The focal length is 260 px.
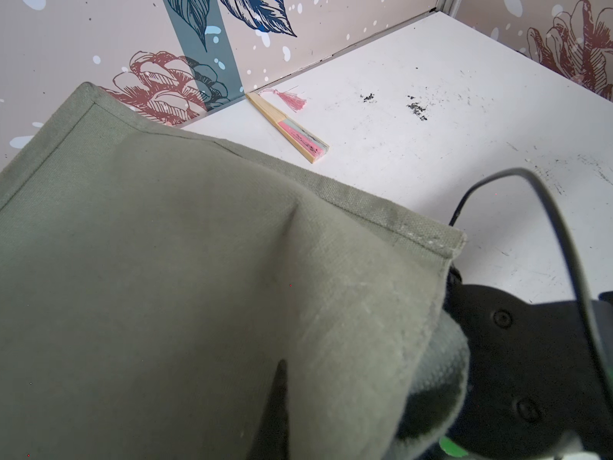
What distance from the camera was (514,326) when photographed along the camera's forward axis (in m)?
0.10

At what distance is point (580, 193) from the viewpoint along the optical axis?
398 mm

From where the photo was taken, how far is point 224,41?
458 mm

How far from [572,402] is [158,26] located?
0.56m

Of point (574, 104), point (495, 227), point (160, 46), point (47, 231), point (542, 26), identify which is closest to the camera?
point (47, 231)

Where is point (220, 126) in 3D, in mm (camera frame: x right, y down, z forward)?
(-161, -181, 469)

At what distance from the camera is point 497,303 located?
105 mm

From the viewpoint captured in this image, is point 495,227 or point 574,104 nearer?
point 495,227

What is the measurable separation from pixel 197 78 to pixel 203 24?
8.2cm

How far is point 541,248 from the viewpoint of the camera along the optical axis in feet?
1.18

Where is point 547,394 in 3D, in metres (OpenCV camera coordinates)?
(0.078, 0.050, 0.089)

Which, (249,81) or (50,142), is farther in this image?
(249,81)

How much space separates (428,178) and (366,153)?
0.10 metres

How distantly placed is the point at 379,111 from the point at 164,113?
0.41m

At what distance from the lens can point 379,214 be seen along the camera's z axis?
124 mm

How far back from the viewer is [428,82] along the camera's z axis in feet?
1.72

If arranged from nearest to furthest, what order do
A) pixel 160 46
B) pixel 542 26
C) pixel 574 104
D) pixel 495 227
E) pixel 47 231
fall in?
pixel 47 231 → pixel 495 227 → pixel 160 46 → pixel 574 104 → pixel 542 26

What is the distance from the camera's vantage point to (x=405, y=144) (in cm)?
44.6

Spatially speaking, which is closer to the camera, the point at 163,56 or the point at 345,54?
the point at 163,56

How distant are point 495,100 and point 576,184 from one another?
7.60 inches

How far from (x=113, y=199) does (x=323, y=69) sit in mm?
520

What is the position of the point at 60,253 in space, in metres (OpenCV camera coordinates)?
(-0.139, 0.013, 0.138)

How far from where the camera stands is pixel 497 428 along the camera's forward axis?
0.09m
